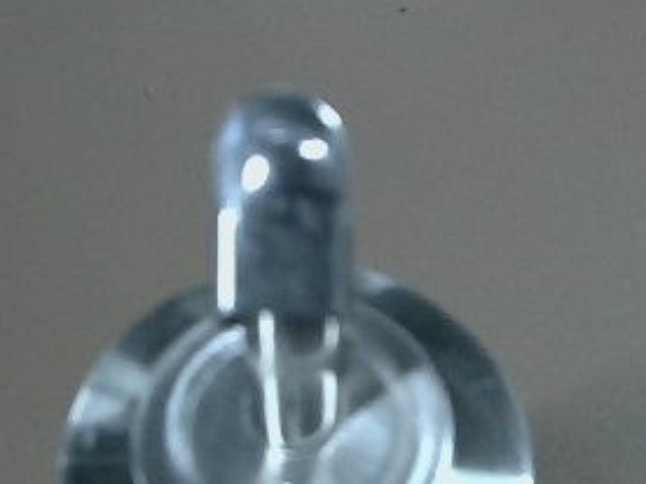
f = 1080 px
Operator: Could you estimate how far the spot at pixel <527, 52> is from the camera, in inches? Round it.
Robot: 15 in.
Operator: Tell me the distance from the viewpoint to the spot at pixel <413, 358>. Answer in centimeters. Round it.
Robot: Its depth is about 11 cm.
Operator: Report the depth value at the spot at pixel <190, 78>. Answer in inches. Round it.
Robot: That's 14 in.
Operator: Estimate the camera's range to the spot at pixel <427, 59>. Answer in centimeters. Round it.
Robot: That's 37 cm.
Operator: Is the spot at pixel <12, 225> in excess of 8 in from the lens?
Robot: yes
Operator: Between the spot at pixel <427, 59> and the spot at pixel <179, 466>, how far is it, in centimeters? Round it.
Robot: The distance is about 28 cm.
